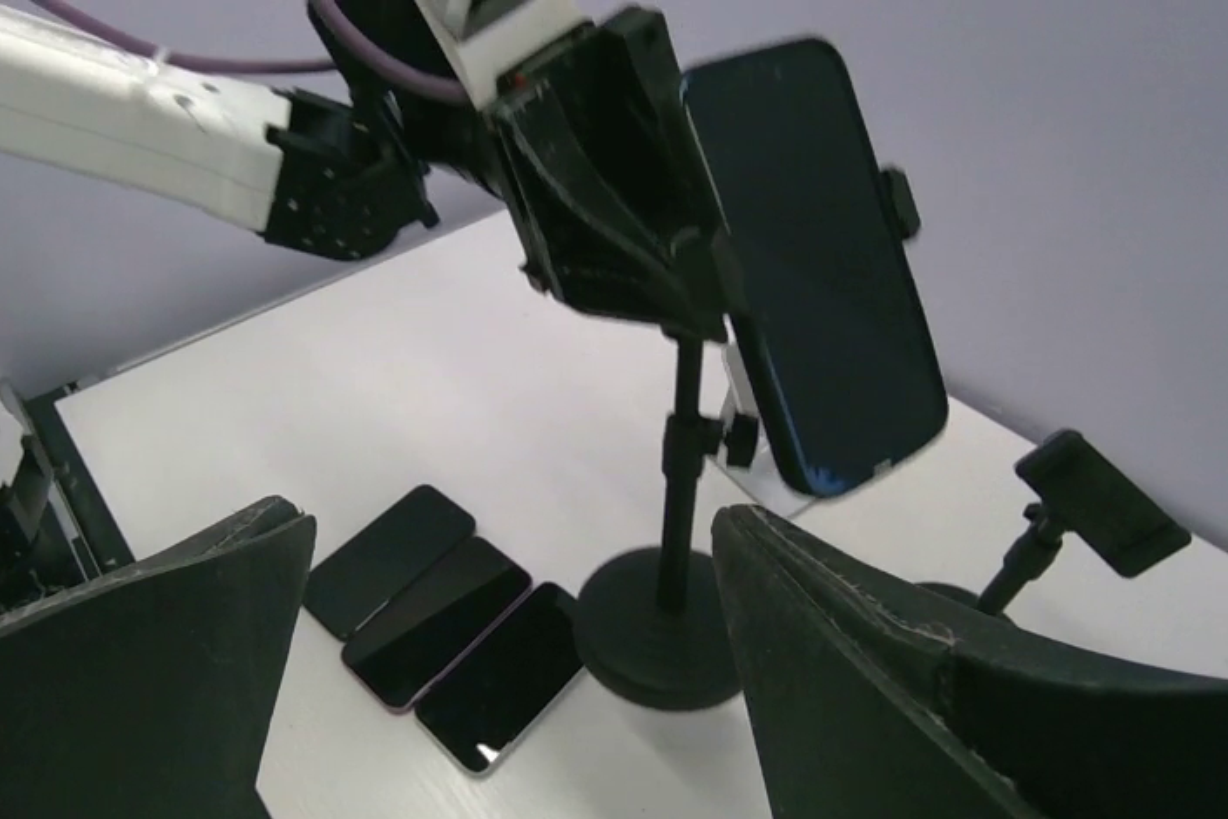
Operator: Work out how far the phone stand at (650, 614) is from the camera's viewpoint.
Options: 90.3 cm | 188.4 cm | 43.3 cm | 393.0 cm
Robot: 43.3 cm
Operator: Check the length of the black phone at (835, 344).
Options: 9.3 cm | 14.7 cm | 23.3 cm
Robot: 14.7 cm
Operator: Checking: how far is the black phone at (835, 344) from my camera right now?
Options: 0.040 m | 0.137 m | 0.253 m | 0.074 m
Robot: 0.253 m
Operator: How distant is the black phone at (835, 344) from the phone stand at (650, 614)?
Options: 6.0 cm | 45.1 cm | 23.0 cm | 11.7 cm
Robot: 23.0 cm
